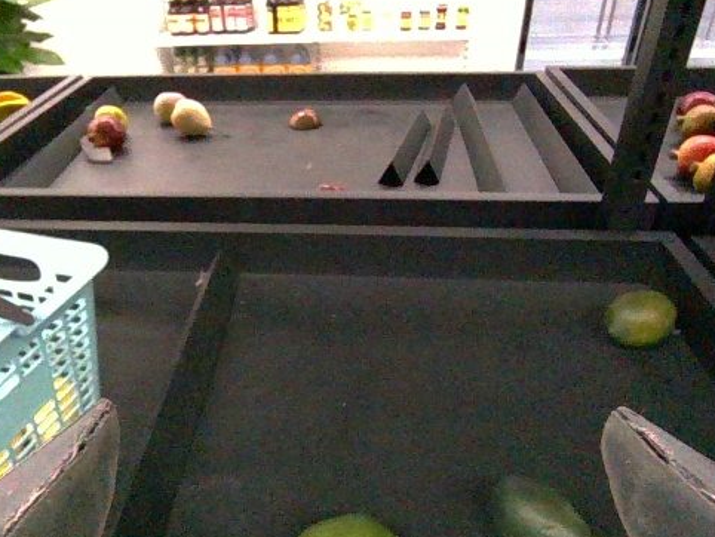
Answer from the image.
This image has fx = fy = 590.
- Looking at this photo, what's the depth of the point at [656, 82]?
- 30.1 inches
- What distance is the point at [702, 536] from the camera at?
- 3.1 inches
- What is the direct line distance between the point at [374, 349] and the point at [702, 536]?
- 26.3 inches
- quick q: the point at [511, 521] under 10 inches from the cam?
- no
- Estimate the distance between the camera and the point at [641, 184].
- 33.1 inches
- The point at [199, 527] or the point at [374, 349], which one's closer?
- the point at [199, 527]
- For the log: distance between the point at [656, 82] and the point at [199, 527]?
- 28.9 inches
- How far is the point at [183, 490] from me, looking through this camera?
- 21.7 inches
